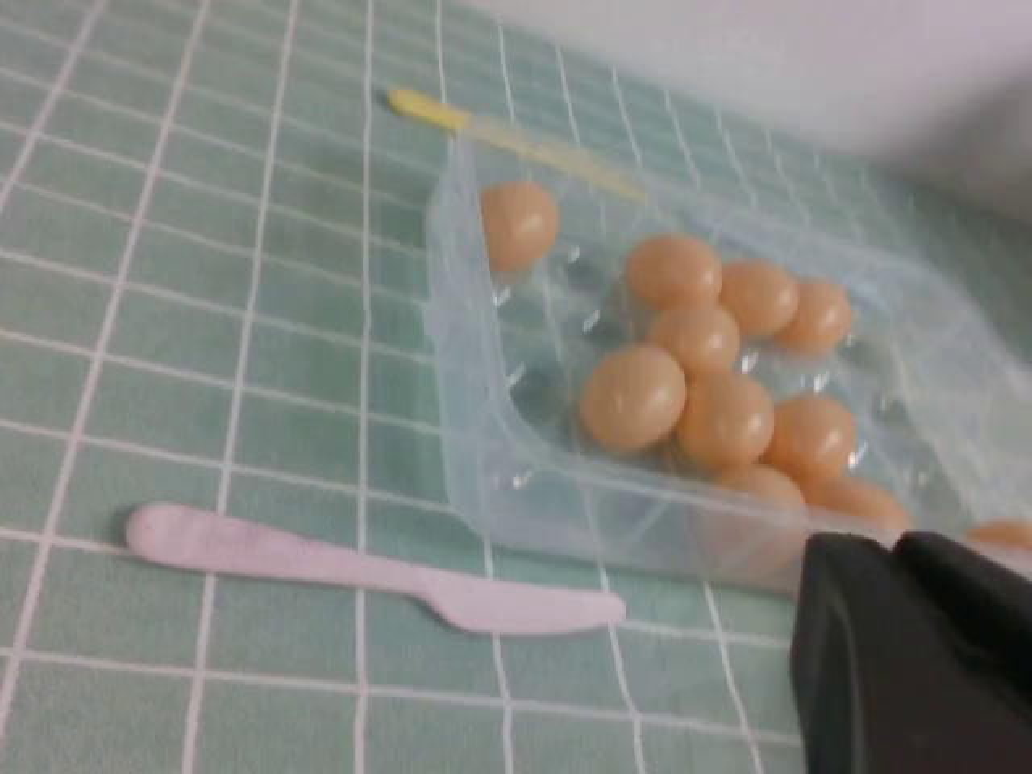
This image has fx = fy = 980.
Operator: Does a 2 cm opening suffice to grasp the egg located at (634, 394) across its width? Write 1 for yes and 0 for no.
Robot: 0
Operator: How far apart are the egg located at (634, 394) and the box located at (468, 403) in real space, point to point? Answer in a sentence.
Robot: My estimate is 7.9 cm.
